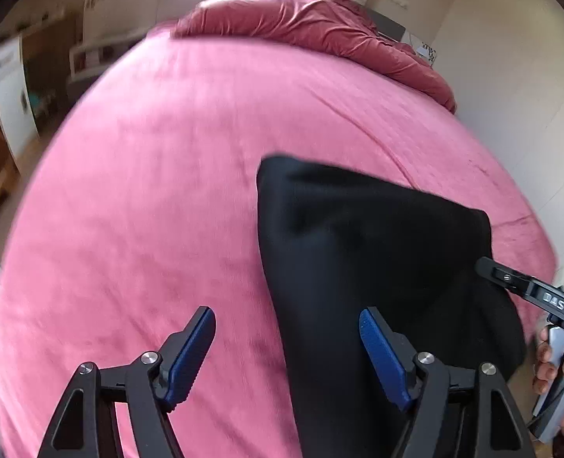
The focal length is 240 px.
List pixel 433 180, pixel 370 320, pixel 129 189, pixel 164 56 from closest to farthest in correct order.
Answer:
pixel 370 320
pixel 129 189
pixel 433 180
pixel 164 56

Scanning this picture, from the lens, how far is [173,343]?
0.253ft

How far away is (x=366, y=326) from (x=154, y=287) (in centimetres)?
15.8

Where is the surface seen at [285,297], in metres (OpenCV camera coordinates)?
(0.002, 0.043, 0.147)

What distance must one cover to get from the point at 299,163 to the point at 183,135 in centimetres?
16.9

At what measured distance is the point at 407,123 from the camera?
20.49 inches

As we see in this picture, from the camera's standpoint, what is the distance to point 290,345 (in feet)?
0.438

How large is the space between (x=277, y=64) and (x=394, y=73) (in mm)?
810

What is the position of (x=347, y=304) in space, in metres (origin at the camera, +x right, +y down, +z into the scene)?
(0.039, 0.045, 0.136)

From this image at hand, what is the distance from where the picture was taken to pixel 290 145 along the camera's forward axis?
0.985 ft

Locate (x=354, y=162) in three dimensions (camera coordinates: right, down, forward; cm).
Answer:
(10.1, -9.5, 31.7)

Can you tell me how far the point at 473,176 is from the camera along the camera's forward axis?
0.486 metres

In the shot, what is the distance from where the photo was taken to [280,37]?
763 millimetres

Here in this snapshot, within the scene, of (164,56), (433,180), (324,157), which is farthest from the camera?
(164,56)

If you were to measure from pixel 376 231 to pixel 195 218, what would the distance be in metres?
0.152

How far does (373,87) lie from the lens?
645 millimetres

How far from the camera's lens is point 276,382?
0.510 feet

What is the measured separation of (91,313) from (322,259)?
0.620 feet

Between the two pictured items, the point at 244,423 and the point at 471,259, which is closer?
the point at 244,423

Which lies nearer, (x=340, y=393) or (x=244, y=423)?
(x=340, y=393)

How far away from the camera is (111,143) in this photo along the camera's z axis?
241 mm

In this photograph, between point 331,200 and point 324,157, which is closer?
point 331,200

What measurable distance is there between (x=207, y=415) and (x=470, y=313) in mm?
249
